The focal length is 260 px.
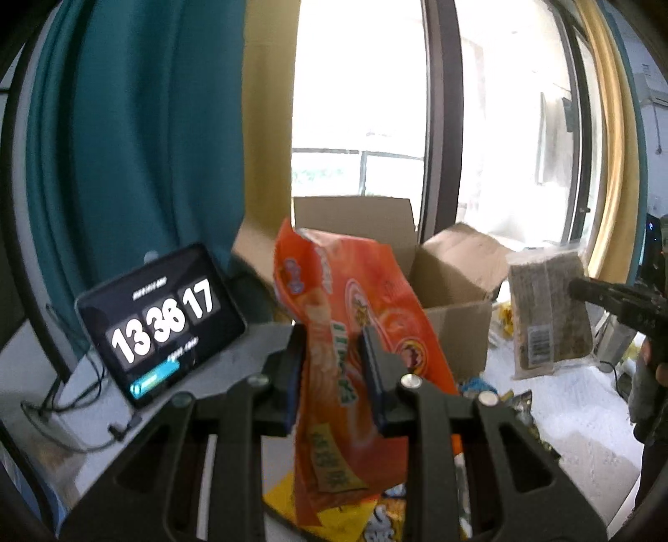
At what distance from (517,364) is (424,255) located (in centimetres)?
34.4

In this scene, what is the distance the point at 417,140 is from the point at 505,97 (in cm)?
96.3

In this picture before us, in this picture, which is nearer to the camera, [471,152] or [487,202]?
[471,152]

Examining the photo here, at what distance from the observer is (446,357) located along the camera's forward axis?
0.31 metres

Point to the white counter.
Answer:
[585, 438]

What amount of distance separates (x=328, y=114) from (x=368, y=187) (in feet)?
2.22

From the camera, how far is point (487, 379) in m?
0.34

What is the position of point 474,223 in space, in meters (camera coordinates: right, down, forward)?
(1.330, -0.429, 2.106)

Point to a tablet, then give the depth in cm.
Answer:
(161, 323), 30.8 cm

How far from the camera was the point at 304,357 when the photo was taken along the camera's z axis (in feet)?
0.32

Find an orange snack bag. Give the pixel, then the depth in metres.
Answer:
(355, 334), 0.110 metres

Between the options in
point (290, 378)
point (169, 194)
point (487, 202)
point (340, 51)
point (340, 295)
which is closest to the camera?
point (290, 378)

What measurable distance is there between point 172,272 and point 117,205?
14.5 cm

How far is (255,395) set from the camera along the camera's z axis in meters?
0.07

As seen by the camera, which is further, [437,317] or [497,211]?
[497,211]

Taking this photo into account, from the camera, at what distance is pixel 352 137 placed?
1.82 m

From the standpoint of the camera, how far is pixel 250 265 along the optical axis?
0.25 m

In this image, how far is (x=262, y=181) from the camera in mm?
381

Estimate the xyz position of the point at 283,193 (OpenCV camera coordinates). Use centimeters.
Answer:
(-8.0, -12.6, 40.7)

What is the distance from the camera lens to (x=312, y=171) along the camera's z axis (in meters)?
1.83
